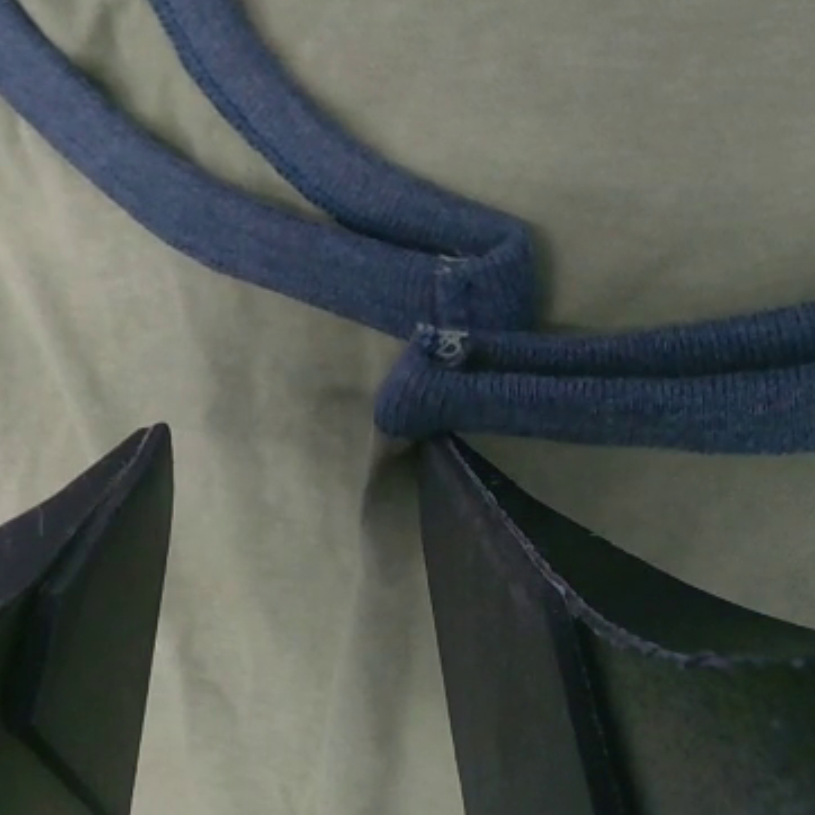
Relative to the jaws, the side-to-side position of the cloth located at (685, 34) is 5.6 cm right.
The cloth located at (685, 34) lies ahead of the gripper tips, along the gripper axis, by 3.2 cm.
